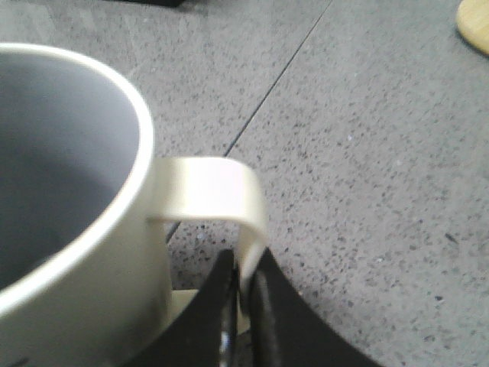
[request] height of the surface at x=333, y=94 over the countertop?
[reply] about 0.0 inches
